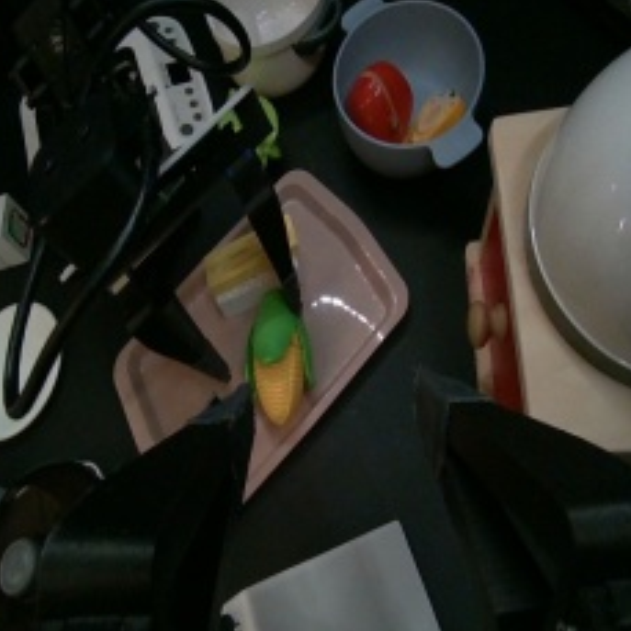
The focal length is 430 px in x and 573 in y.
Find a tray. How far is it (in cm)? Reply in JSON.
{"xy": [343, 271], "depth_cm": 36.6}
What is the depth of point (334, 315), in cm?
35.6
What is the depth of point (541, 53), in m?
0.397
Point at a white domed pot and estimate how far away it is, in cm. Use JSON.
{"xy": [607, 161], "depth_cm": 18.2}
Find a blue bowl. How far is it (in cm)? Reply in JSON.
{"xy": [425, 64], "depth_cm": 37.7}
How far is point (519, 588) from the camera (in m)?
0.104
